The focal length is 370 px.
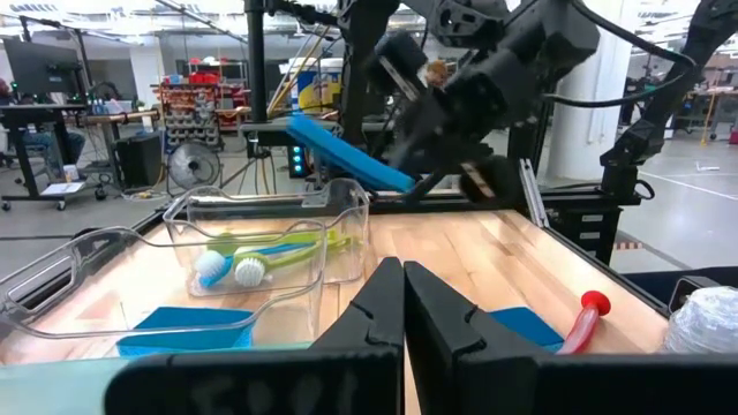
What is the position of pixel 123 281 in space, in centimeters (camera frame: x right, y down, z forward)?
(-32.9, 9.7, 49.0)

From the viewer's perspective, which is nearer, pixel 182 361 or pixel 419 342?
pixel 182 361

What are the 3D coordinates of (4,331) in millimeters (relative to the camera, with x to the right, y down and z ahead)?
(-379, 126, 381)

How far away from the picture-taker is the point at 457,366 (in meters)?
0.06

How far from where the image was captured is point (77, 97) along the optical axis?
12.373ft

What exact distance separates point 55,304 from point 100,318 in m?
0.08

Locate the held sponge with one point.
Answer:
(349, 152)

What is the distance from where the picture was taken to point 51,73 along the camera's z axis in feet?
11.55

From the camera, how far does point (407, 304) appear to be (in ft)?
0.29

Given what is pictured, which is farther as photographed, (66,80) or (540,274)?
(66,80)

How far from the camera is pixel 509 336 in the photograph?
0.210ft

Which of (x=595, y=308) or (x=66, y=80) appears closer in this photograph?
(x=595, y=308)

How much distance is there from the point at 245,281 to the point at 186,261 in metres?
0.10

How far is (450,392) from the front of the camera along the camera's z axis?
0.209 ft

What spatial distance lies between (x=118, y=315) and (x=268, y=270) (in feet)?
0.57

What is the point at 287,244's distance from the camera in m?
0.53

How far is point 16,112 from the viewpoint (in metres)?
3.31

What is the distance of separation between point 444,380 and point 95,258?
2.039 ft
